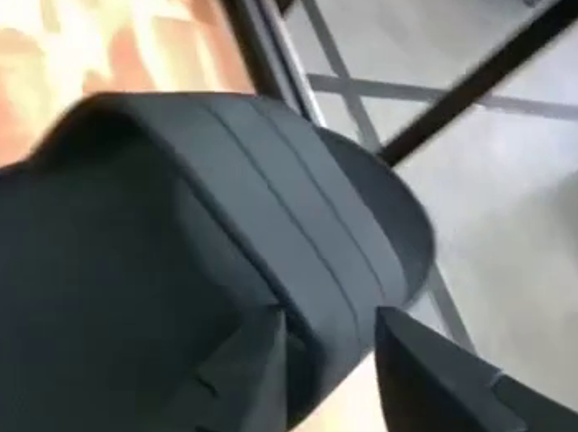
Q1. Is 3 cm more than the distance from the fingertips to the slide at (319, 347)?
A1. yes

